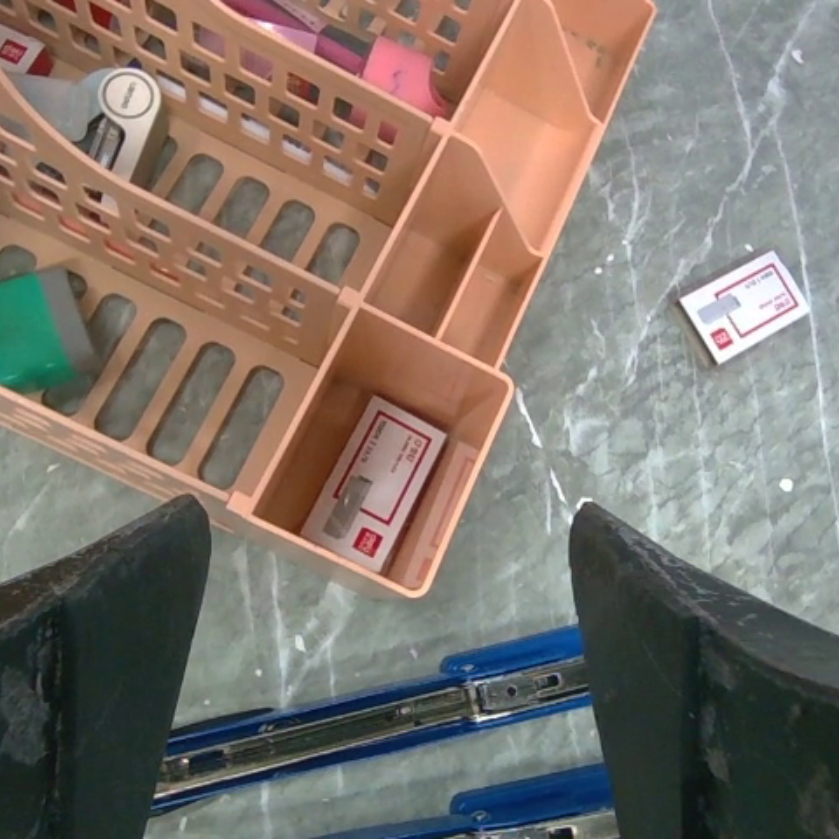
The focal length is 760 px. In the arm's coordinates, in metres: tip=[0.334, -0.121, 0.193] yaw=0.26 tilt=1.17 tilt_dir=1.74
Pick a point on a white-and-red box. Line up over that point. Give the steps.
White-and-red box: at (376, 483)
Going straight down, the gripper lands at: (331, 560)
Error right in the image ≈ 0.024 m
Error up in the image ≈ 0.039 m
Image right, in the arm's axes = (cos(yaw), sin(yaw)) = (cos(0.26), sin(0.26)) = (0.966, 0.257)
Image up, in the arm's axes = (-sin(yaw), cos(yaw)) = (-0.257, 0.966)
Move = error right * image right + error up * image up = 0.024 * (0.966, 0.257) + 0.039 * (-0.257, 0.966) = (0.013, 0.044) m
Goal = tip + move = (0.334, -0.121) + (0.013, 0.044) = (0.347, -0.077) m
Distance to move = sqrt(0.013^2 + 0.044^2) = 0.046 m
Lined up already (within 0.02 m)? 0.046 >= 0.02, so no
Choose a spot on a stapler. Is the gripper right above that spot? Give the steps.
Stapler: at (378, 719)
Going straight down, the gripper lands at: (331, 560)
Error right in the image ≈ 0.026 m
Error up in the image ≈ -0.054 m
Image right, in the arm's axes = (cos(yaw), sin(yaw)) = (cos(0.26), sin(0.26)) = (0.966, 0.257)
Image up, in the arm's axes = (-sin(yaw), cos(yaw)) = (-0.257, 0.966)
Move = error right * image right + error up * image up = 0.026 * (0.966, 0.257) + (-0.054) * (-0.257, 0.966) = (0.039, -0.045) m
Goal = tip + move = (0.334, -0.121) + (0.039, -0.045) = (0.373, -0.166) m
Distance to move = sqrt(0.039^2 + (-0.045)^2) = 0.060 m
Lined up (within 0.02 m)? 0.060 >= 0.02, so no
